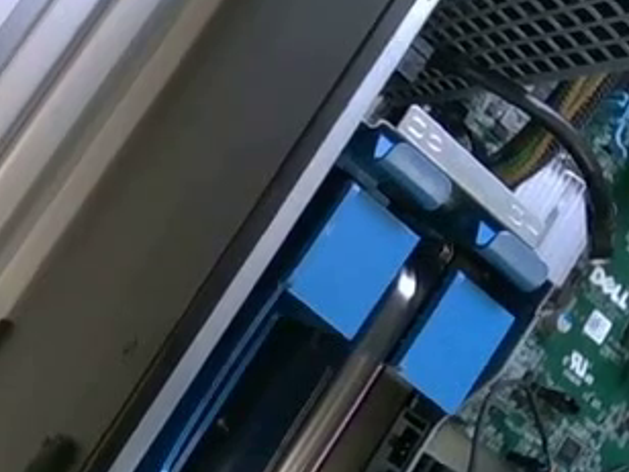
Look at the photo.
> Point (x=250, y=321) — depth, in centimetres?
18.4 cm
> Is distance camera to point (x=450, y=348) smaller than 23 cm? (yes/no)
yes
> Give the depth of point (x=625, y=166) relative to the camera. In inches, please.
15.0 in
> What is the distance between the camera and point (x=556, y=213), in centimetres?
35.1 cm
